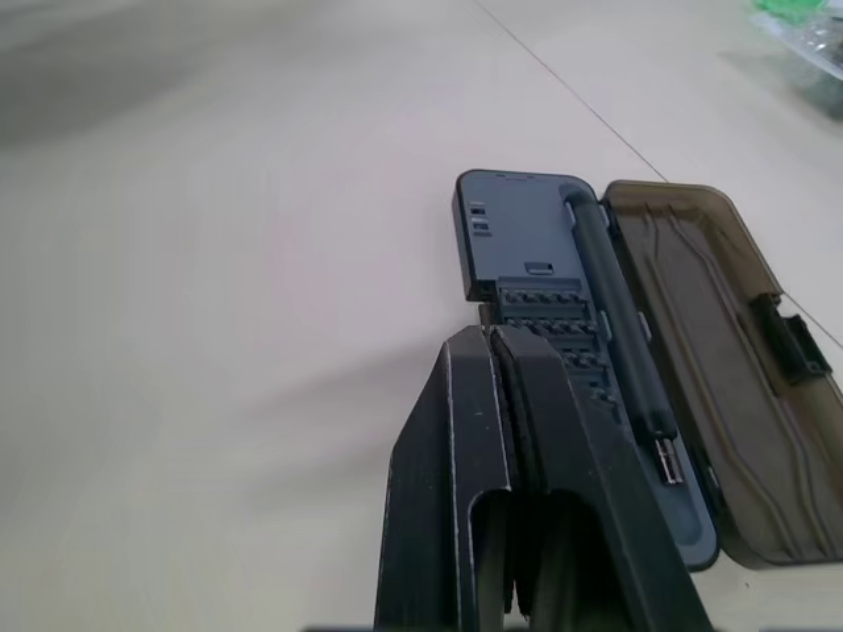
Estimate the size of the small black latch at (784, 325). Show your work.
Physical size ≈ 4.8 cm
Edge pixels: (768, 293), (811, 378)
Size in the image = √((811 − 768)² + (378 − 293)²) = 95 px
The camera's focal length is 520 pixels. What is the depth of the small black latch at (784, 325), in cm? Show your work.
Distance = focal length × physical size / size in the image = 520 × 4.8 / 95 = 26.3 cm
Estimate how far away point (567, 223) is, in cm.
28.1
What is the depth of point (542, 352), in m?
0.077
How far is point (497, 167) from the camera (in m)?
0.333
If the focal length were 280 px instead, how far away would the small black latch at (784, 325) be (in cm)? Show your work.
Distance = focal length × physical size / size in the image = 280 × 4.8 / 95 = 14.1 cm
